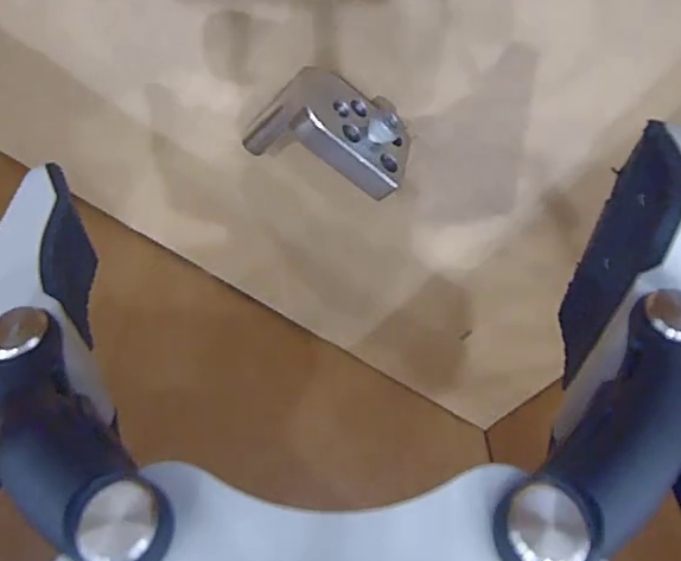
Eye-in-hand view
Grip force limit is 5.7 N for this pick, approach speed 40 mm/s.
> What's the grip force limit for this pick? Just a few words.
5.7 N
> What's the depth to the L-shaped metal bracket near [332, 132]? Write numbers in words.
sixteen centimetres
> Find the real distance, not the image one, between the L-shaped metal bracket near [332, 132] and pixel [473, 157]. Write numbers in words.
six centimetres
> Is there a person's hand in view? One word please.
No
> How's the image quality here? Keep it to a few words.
Slightly soft, but usable
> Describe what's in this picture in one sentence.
A gripper with two dark-padded fingers is open above a bent silver metal part with several holes, lying on a tan surface.
